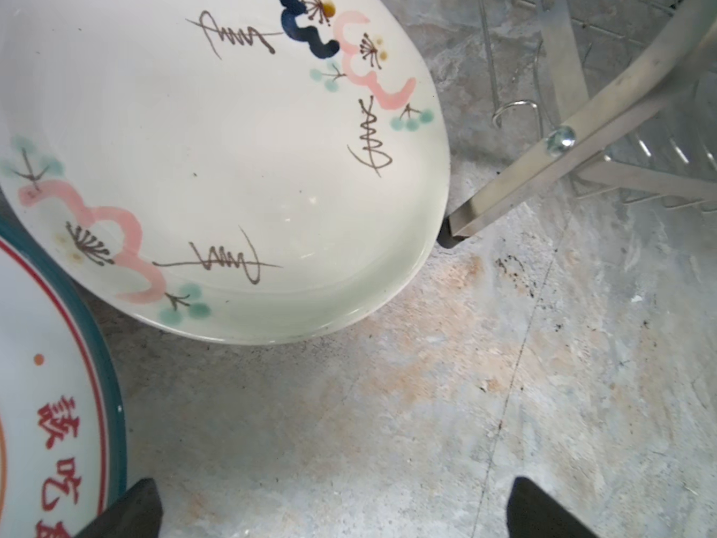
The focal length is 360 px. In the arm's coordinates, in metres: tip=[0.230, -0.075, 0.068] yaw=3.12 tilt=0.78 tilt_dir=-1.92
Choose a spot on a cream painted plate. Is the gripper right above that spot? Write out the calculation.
Cream painted plate: at (214, 124)
Spot straight below the gripper: (284, 454)
Error right in the image: about -0.039 m
Error up in the image: about 0.136 m
Image right, in the arm's axes = (cos(yaw), sin(yaw)) = (cos(3.12), sin(3.12)) = (-1.000, 0.022)
Image up, in the arm's axes = (-sin(yaw), cos(yaw)) = (-0.022, -1.000)
Move = error right * image right + error up * image up = -0.039 * (-1.000, 0.022) + 0.136 * (-0.022, -1.000) = (0.036, -0.137) m
New position = tip + move = (0.230, -0.075) + (0.036, -0.137) = (0.266, -0.212) m
Length of the move = sqrt(0.036^2 + (-0.137)^2) = 0.142 m
Lined up (within 0.02 m)? 0.142 >= 0.02, so no
